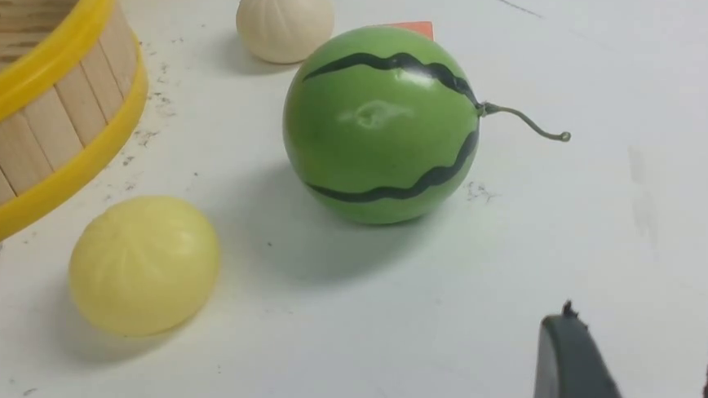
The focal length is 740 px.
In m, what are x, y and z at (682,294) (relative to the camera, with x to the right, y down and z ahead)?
(0.117, 0.034, 0.265)

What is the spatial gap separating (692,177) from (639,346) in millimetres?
91

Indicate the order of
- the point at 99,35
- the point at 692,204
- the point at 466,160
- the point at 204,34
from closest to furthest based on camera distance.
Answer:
the point at 466,160 < the point at 692,204 < the point at 99,35 < the point at 204,34

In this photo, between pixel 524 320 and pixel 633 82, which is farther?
pixel 633 82

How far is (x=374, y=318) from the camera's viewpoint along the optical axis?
272 mm

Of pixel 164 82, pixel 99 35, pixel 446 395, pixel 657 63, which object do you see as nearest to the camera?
pixel 446 395

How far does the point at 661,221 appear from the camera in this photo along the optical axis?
0.953 ft

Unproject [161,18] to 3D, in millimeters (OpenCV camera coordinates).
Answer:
(-118, -111, 453)

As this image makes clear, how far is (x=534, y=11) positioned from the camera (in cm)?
41.1

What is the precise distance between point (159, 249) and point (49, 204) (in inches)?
3.93

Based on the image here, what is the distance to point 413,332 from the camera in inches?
10.47

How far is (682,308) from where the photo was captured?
260 millimetres

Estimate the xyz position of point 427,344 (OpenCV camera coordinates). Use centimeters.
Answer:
(2.6, 5.1, 26.1)

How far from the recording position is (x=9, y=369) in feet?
0.903

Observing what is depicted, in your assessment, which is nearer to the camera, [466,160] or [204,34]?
[466,160]

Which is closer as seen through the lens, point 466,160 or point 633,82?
point 466,160

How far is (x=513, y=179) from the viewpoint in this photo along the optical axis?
31.7 centimetres

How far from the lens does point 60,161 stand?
33.0cm

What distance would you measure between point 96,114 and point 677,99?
10.56 inches

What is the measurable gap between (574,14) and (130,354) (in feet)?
0.948

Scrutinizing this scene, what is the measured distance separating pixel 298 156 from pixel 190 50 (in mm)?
181

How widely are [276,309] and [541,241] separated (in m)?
0.106

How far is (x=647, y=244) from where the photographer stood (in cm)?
28.3
